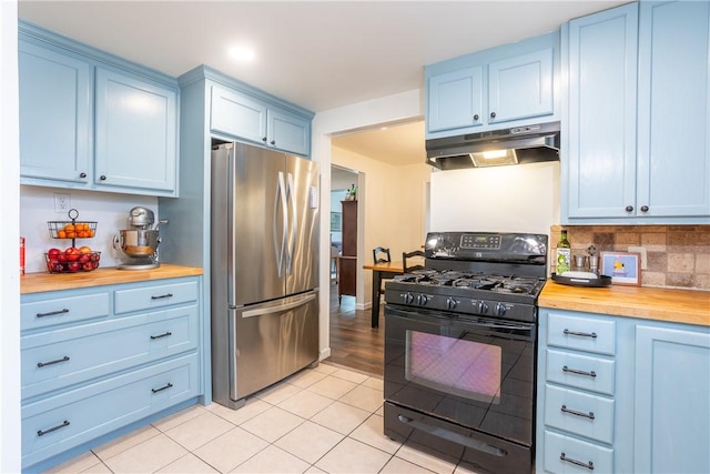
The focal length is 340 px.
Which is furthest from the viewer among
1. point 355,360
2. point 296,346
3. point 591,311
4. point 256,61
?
point 355,360

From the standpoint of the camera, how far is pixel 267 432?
203 centimetres

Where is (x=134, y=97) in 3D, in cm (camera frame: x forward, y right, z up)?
(224, -145, 92)

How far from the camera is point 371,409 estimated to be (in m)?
2.31

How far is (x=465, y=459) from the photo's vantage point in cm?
169

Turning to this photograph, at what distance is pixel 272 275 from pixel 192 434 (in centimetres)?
107

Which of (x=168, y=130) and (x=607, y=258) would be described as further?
(x=168, y=130)

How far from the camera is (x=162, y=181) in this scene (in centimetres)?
239

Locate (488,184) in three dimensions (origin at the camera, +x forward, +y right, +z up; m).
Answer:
(2.38, 0.93, 0.36)

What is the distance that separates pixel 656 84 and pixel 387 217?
4.37 m

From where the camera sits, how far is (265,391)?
256 cm

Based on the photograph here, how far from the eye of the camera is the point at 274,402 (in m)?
2.40

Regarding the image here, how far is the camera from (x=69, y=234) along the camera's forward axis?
6.88 ft

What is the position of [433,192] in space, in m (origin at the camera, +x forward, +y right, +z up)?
(2.58, 0.59, 0.34)

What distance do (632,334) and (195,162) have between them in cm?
261

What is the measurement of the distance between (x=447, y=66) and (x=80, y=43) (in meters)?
2.18

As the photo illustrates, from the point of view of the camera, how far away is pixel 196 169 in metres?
2.36

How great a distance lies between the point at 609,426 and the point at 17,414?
1892 mm

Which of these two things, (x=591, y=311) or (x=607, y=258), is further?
(x=607, y=258)

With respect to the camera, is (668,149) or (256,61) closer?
(668,149)

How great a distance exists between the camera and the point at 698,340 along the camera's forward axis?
1265mm

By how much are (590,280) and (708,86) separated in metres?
0.98

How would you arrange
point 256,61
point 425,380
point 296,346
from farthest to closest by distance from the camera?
1. point 296,346
2. point 256,61
3. point 425,380
